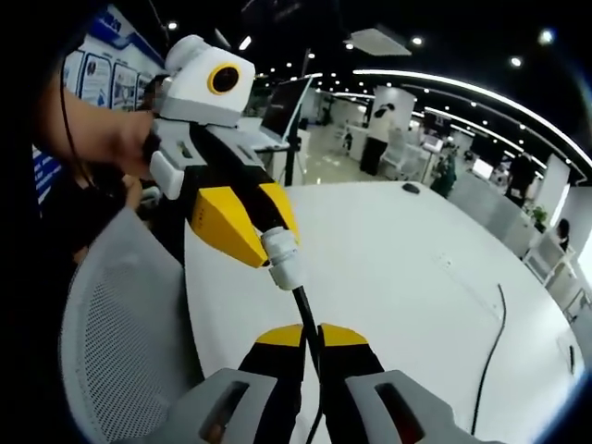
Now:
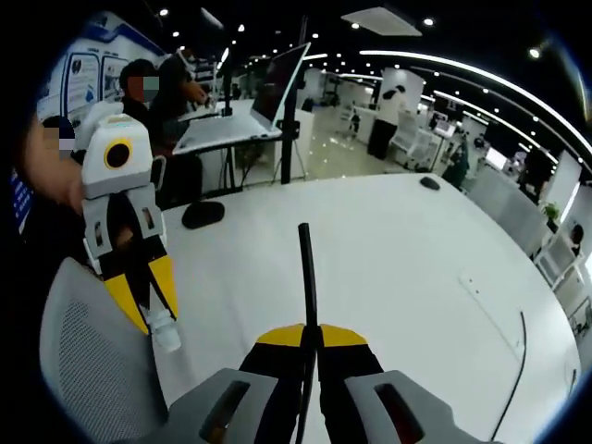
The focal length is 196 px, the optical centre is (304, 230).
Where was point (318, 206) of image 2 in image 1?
[316, 201]
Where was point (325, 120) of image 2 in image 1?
[319, 139]
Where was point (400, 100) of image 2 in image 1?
[390, 118]
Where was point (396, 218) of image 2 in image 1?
[378, 211]
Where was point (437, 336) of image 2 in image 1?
[414, 287]
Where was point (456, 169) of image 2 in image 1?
[443, 180]
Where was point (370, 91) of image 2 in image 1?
[363, 109]
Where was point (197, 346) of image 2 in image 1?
[228, 286]
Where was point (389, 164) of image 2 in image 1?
[381, 179]
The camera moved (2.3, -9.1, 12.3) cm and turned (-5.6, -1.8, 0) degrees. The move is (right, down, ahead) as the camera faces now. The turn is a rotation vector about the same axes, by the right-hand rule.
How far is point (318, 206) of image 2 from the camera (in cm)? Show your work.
Same point in image 1: (316, 201)
Lens distortion: small
Without the rotation = (316, 201) rotated by (5.6, 1.8, 0) degrees = (322, 181)
Shift in y = 181 − 206 = -25 px
Pixels from centre = 181 − 230 = -49 px
Depth = (focal length × move down − pixels from centre × move ahead) / shift = (196 × (-9.1) − (-49) × 12.3) / (-25) = (-1783.6 − (-602.7)) / (-25) = -1180.9 / (-25) = 47.2 cm
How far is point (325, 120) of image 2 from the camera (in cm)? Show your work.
Same point in image 1: (319, 139)
Lens distortion: too large to triangulate
Depth ≈ 447.0 cm
